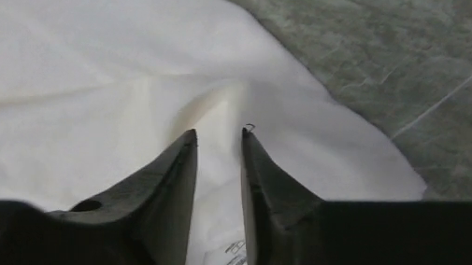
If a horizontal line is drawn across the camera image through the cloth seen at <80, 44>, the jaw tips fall below it.
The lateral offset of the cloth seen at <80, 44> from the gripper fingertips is 0.084 m left.
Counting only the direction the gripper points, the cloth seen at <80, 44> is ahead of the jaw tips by 0.080 m.
